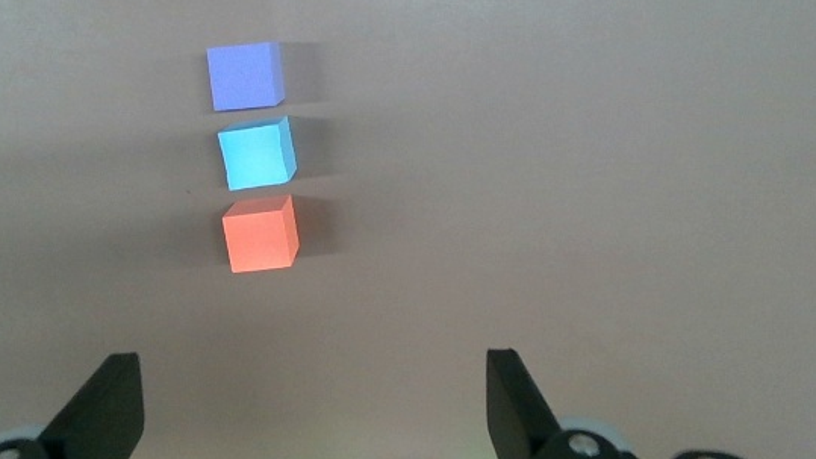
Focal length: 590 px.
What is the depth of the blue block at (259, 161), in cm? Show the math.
Real span ≈ 6.4 cm
Edges: (252, 121), (264, 185)
Span in the image = sqrt((264 - 252)^2 + (185 - 121)^2) = 65 px
Distance from the camera = focal length * real span / span in the image = 590 * 6.4 / 65 = 58.1 cm
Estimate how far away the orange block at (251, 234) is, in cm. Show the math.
Real span ≈ 7.1 cm
Edges: (226, 238), (295, 229)
Span in the image = sqrt((295 - 226)^2 + (238 - 229)^2) = 70 px
Distance from the camera = focal length * real span / span in the image = 590 * 7.1 / 70 = 59.8 cm
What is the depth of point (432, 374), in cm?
68.0
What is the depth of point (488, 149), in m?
0.62
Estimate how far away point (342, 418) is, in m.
0.70
